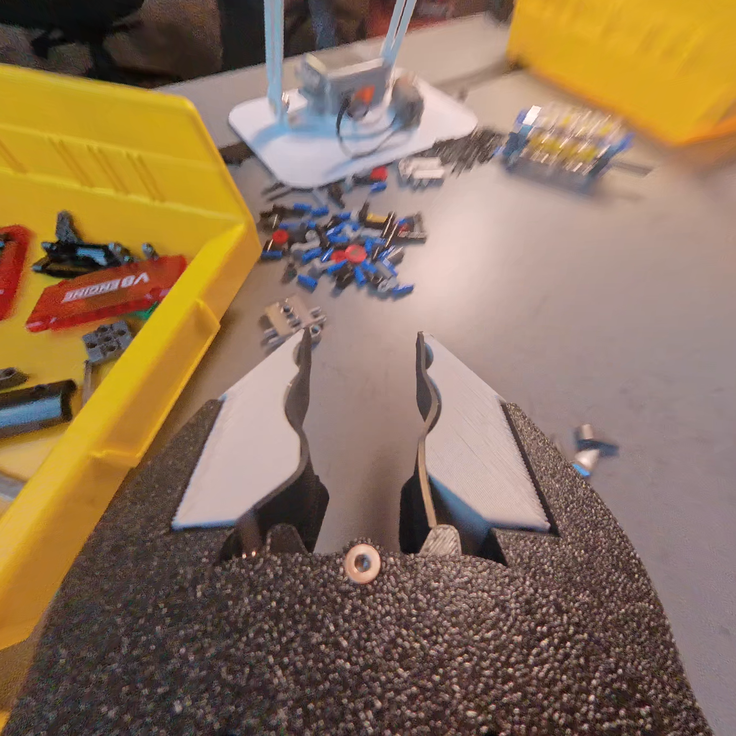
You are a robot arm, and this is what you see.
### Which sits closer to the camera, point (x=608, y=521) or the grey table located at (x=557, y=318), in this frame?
Point (x=608, y=521).

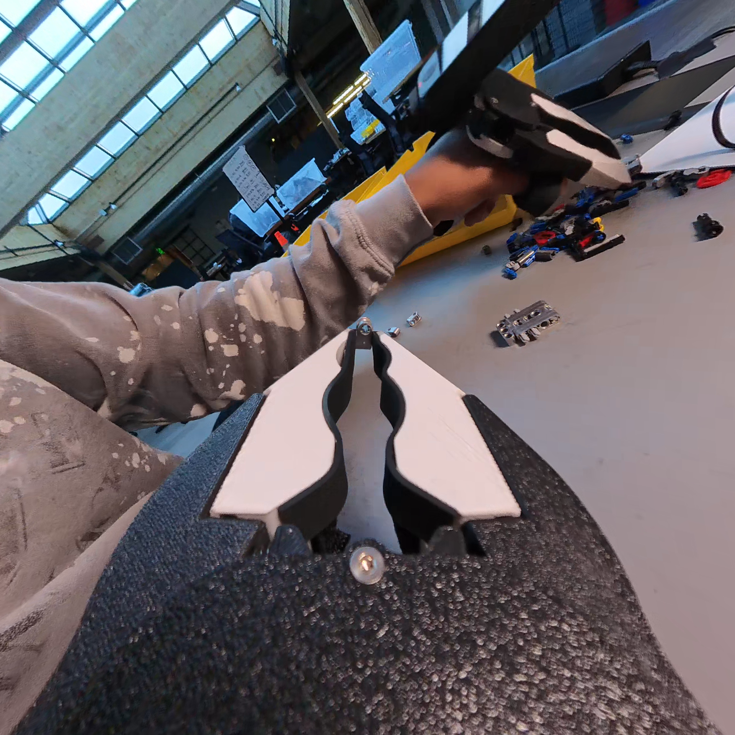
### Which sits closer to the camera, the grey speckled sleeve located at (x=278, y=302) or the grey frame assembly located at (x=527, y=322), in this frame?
The grey frame assembly.

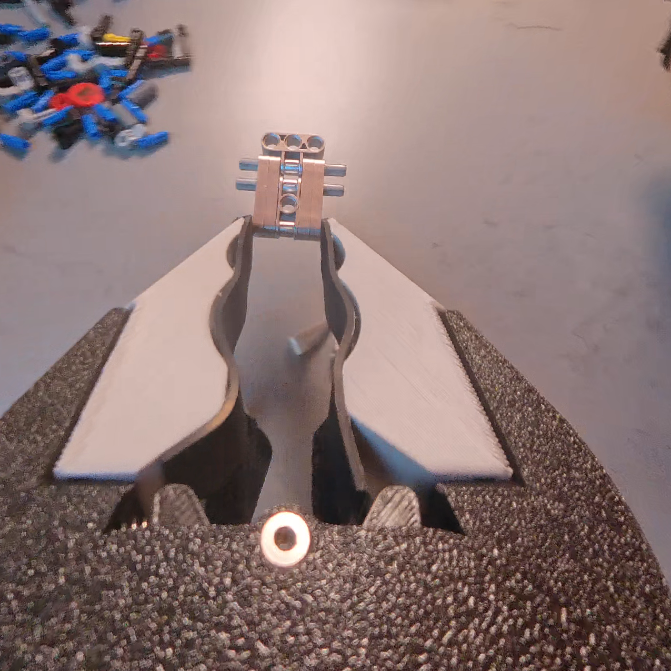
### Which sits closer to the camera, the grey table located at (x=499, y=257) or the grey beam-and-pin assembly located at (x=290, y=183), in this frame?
The grey beam-and-pin assembly.

